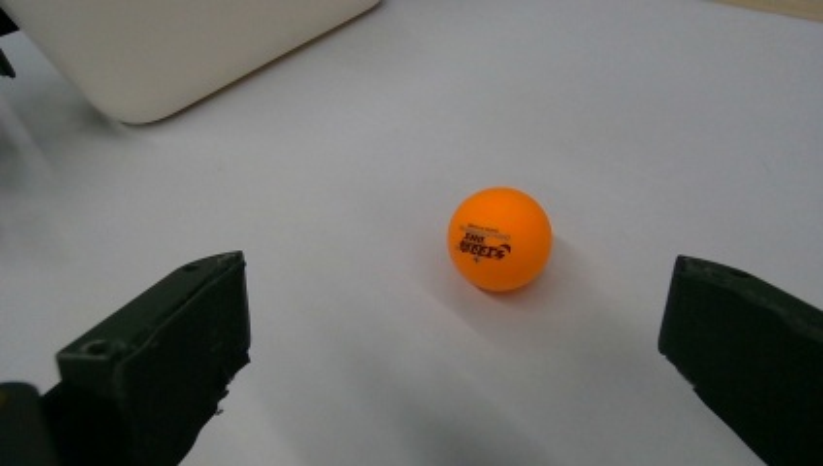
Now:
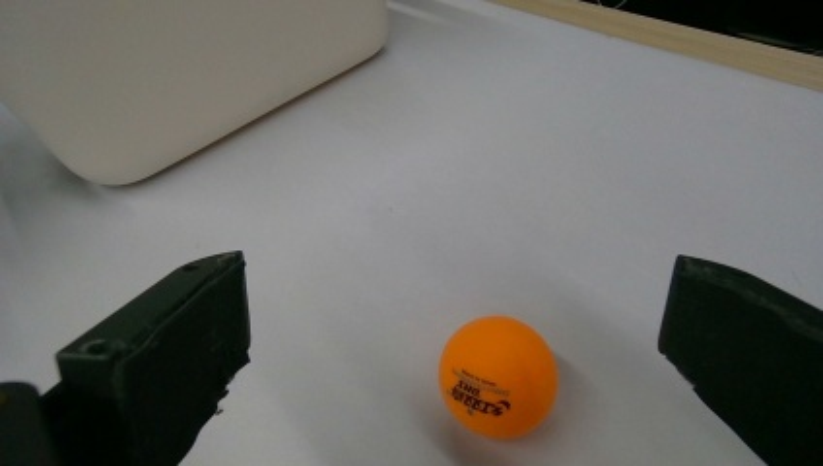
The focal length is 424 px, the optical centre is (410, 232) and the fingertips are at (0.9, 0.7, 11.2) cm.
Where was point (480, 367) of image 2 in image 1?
[484, 221]
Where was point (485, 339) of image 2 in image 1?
[488, 200]
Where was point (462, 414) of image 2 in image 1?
[469, 263]
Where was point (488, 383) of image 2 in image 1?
[491, 230]
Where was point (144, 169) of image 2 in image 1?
[164, 109]
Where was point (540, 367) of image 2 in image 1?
[536, 222]
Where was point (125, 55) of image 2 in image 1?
out of view
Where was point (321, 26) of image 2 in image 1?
out of view
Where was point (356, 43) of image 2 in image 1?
out of view
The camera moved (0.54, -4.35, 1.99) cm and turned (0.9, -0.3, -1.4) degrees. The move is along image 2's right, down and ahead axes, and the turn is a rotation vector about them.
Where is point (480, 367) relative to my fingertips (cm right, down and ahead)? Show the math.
Match in image 1: (484, 221)
Lens distortion: small
Corrected for the turn = (484, 221) rotated by (-0.9, 0.3, 1.4) degrees = (486, 229)
Parallax in y = 229 - 367 = -138 px
Pixels from centre = 229 - 232 = -3 px
Depth = (focal length * move down - pixels from centre * move ahead) / parallax = (424 * (-4.35) - (-3) * 1.99) / (-138) = (-1844.4 - (-5.97)) / (-138) = -1838.43 / (-138) = 13.3 cm
Right of the camera = (x - centre x) * depth / focal length = (480 - 410) * 13.3 / 424 = 2.2 cm
Down from the camera = (y - centre y) * depth / focal length = (367 - 232) * 13.3 / 424 = 4.2 cm
From the fingertips = (right, down, depth) - fingertips = (2.2, 4.2, 13.3) - (0.9, 0.7, 11.2) = (1.3, 3.5, 2.1) cm
Is that point where the fingertips would close? no
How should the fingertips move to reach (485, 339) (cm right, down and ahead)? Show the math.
Match in image 1: (488, 200)
Lens distortion: small
Corrected for the turn = (488, 200) rotated by (-0.9, 0.3, 1.4) degrees = (491, 209)
Parallax in y = 209 - 339 = -130 px
Pixels from centre = 209 - 232 = -23 px
Depth = (focal length * move down - pixels from centre * move ahead) / parallax = (424 * (-4.35) - (-23) * 1.99) / (-130) = (-1844.4 - (-45.77)) / (-130) = -1798.63 / (-130) = 13.8 cm
Right of the camera = (x - centre x) * depth / focal length = (485 - 410) * 13.8 / 424 = 2.4 cm
Down from the camera = (y - centre y) * depth / focal length = (339 - 232) * 13.8 / 424 = 3.5 cm
From the fingertips = (right, down, depth) - fingertips = (2.4, 3.5, 13.8) - (0.9, 0.7, 11.2) = (1.5, 2.8, 2.6) cm
Is that point where the fingertips would close? no
